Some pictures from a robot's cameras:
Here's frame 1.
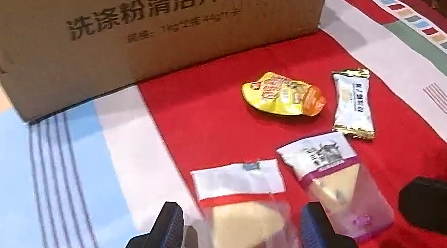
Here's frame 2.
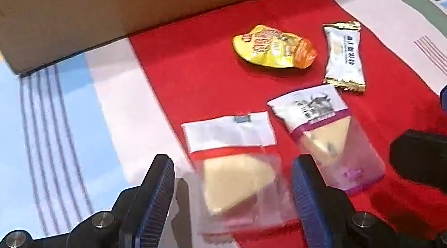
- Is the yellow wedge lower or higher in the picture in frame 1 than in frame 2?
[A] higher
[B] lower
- B
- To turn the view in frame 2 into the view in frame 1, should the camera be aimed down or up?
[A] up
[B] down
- A
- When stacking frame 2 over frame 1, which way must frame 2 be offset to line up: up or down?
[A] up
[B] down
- B
